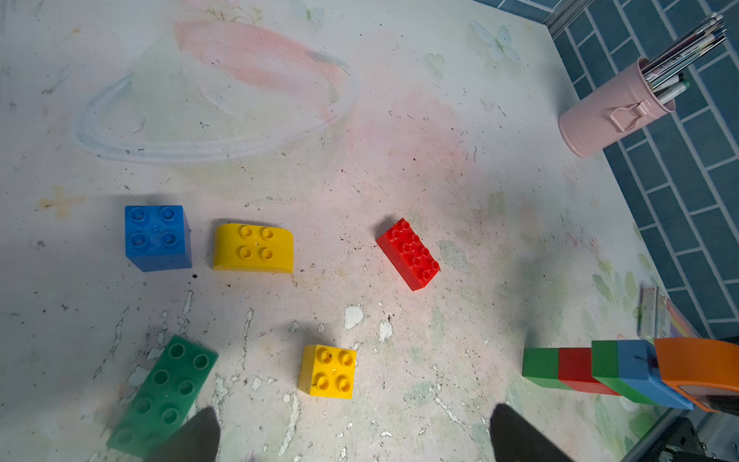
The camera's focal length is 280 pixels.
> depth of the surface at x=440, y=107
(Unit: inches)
16.2 in
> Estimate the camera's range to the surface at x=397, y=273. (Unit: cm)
28.7 cm
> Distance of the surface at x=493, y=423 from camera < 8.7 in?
yes
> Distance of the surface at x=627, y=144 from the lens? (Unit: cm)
63.9 cm
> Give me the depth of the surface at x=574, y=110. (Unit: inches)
21.2 in
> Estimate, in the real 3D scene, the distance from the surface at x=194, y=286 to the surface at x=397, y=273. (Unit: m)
0.182 m
